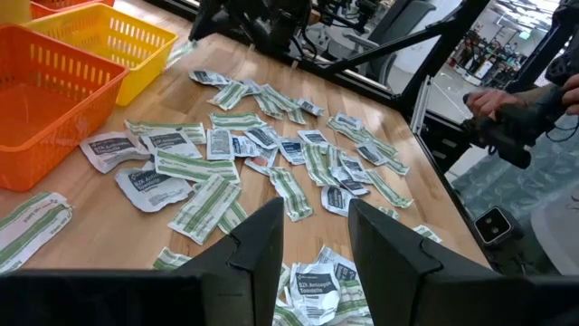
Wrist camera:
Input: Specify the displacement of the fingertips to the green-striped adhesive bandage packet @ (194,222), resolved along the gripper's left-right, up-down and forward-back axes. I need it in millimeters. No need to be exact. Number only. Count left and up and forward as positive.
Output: [100, -84, 136]
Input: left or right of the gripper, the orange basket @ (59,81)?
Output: left
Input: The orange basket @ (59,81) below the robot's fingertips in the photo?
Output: no
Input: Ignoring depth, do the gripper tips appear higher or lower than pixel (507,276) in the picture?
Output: higher
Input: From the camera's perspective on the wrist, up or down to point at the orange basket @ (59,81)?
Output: up
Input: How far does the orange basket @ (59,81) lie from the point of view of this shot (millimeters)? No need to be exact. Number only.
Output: 310
